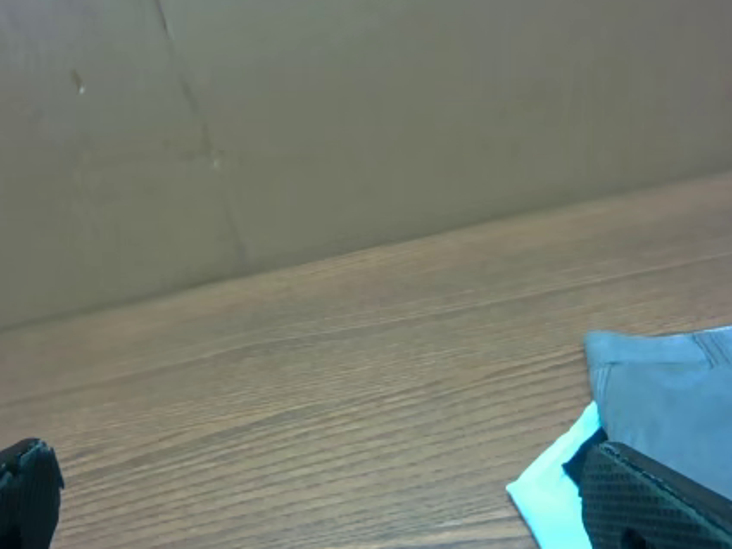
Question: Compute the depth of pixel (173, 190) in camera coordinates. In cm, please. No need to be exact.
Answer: 59 centimetres

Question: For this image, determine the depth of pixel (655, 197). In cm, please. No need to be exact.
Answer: 62 centimetres

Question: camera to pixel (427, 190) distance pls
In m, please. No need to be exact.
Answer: 0.63 metres

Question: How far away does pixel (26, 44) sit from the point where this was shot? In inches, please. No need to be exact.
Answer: 20 inches

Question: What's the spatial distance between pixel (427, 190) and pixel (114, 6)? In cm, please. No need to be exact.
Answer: 37 centimetres

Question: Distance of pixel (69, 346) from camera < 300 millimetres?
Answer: nope

